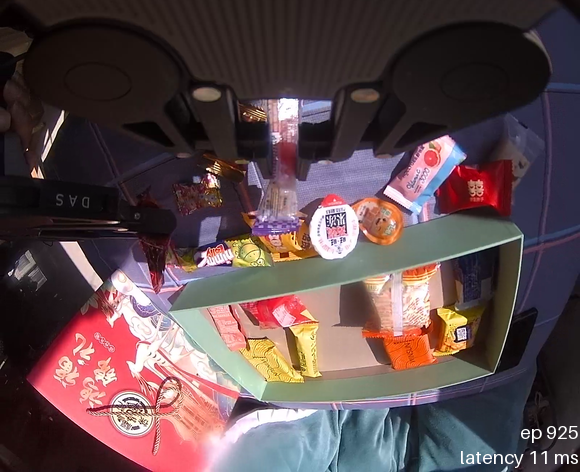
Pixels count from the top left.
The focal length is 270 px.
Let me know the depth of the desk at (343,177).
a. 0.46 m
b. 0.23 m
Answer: b.
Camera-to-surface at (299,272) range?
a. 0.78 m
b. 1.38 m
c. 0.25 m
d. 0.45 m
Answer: c.
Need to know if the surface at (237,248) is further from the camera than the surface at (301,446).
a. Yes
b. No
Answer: b.
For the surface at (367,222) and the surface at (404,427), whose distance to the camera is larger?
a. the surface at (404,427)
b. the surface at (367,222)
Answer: a.
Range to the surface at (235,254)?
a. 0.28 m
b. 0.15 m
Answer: a.
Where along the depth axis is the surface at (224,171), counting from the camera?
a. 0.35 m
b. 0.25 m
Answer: b.
